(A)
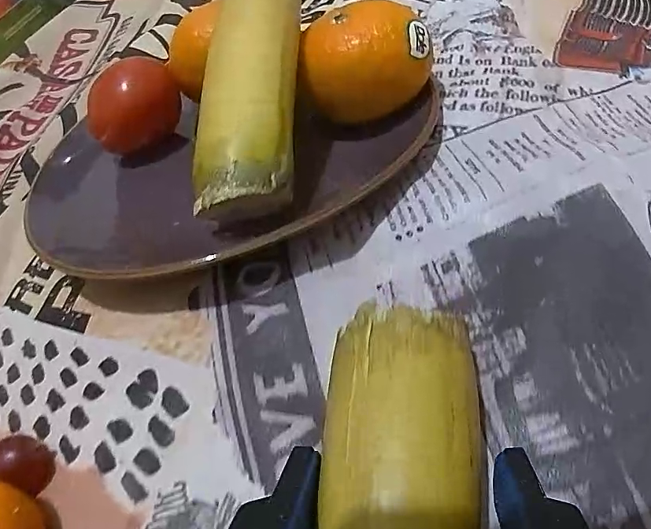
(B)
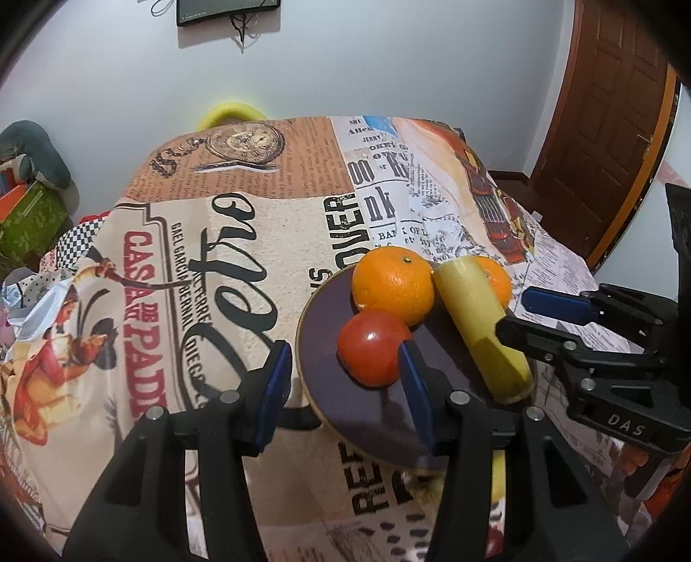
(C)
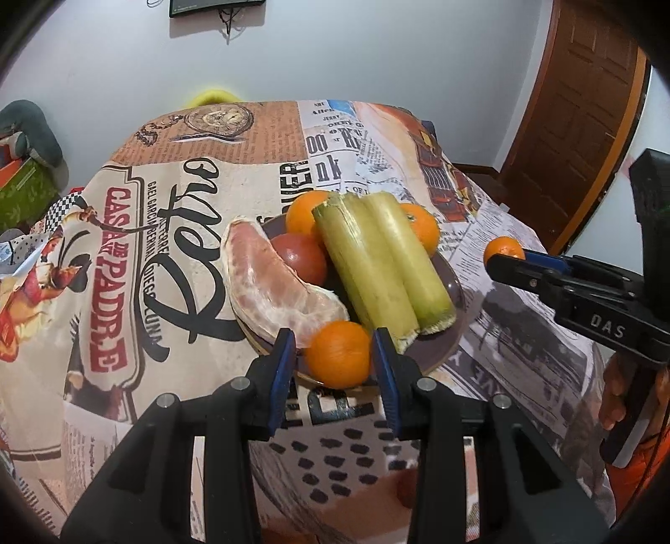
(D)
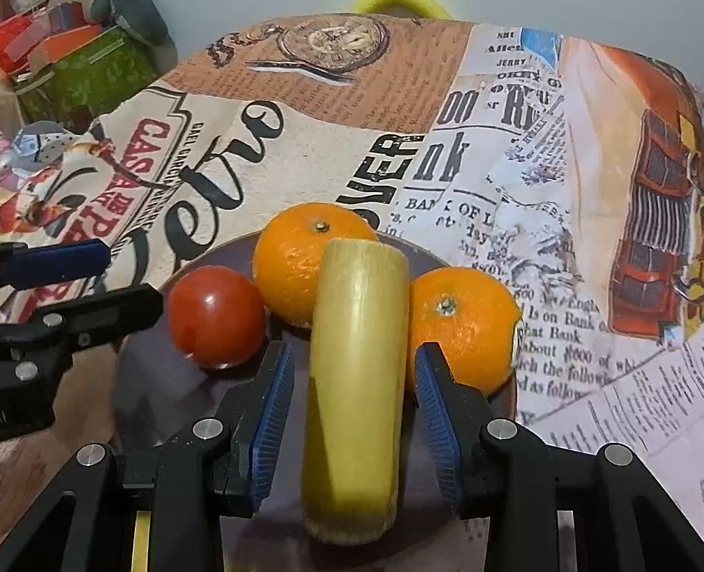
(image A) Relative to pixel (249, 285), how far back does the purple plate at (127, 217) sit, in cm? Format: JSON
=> {"answer_cm": 3.6}
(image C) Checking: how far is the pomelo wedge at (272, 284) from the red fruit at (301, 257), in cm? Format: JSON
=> {"answer_cm": 2.9}
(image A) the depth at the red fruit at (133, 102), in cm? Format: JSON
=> {"answer_cm": 20.5}
